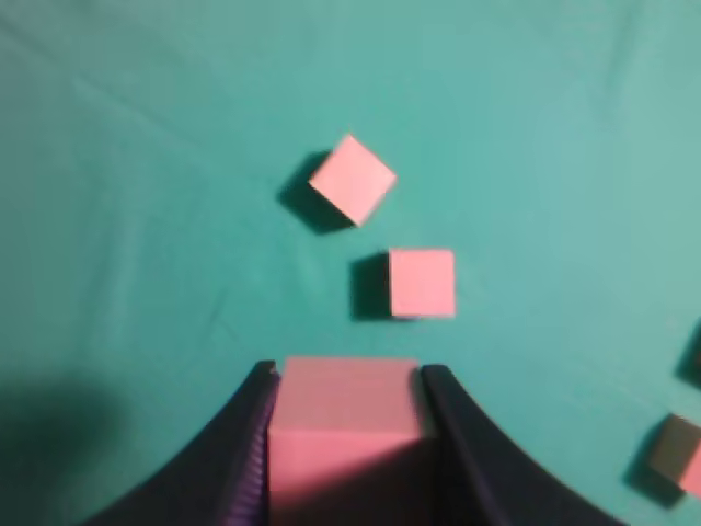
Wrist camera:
1. Range to the cube located at column 348, row 423? Use cm. Answer in JSON.
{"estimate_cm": 9.6}
2. Quick check: how far is the cube located at column 348, row 423 from the point at column 93, row 398? Use cm. Answer in JSON.
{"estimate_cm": 23.4}
3. Checking: how far is the point at column 93, row 398 from my camera right now? Use cm. Answer in JSON.
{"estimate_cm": 28.2}
4. From the point at column 498, row 103, how far is the point at column 290, row 161? Use cm. Answer in JSON.
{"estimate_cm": 11.5}
5. How far off is the point at column 418, row 185 from whoever took this picture? Use cm. Answer in JSON.
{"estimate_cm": 28.7}
6. From the viewpoint of this shot, is the point at column 7, row 253 under 68 centimetres away? Answer in JSON.
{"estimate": true}
